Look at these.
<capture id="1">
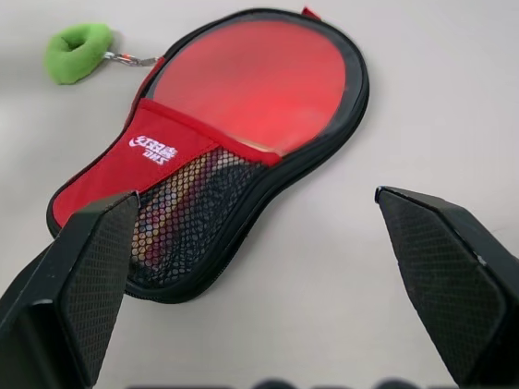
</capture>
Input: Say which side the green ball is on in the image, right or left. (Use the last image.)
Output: Left.
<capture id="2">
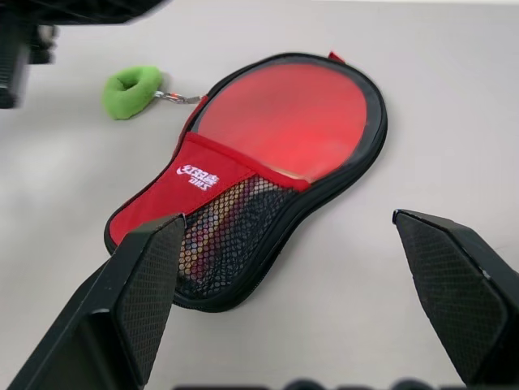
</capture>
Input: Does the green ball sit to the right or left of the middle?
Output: Left.
